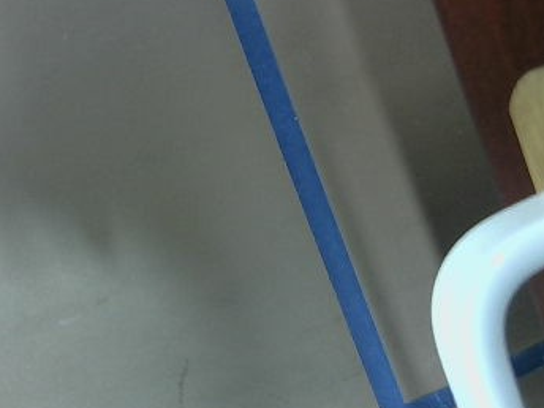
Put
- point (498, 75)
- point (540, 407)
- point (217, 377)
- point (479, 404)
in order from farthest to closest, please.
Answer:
point (540, 407)
point (217, 377)
point (498, 75)
point (479, 404)

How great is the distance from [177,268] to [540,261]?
0.163 m

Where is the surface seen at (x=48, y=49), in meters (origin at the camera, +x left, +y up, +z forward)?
(0.076, 0.053, 0.248)

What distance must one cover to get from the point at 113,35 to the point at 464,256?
0.554 feet

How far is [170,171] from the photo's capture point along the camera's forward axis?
0.857 ft

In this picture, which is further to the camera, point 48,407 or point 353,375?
point 353,375

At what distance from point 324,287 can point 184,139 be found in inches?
3.02

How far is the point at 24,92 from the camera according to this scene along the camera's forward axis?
0.248 metres

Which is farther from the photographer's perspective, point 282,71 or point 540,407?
point 540,407

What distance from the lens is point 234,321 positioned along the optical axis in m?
0.272

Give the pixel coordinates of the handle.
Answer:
[491,350]

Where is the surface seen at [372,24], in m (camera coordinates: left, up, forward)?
(-0.037, 0.066, 0.270)

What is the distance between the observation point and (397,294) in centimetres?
28.4

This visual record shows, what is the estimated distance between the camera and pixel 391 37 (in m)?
0.272

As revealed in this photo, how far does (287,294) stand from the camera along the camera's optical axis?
275 millimetres

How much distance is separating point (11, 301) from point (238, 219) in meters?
0.085

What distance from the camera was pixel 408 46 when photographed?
10.80 inches

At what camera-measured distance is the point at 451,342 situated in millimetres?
121
